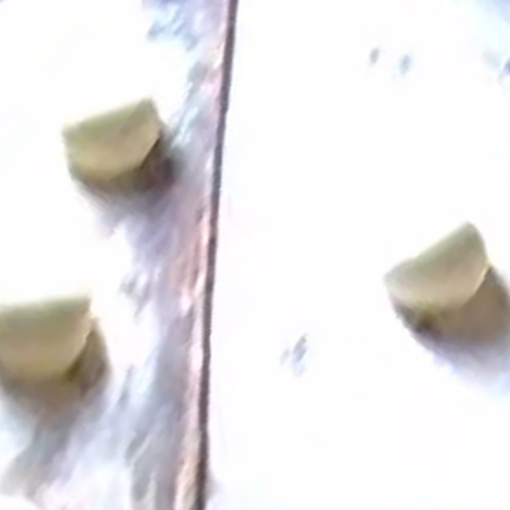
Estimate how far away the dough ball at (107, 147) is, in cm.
53.0
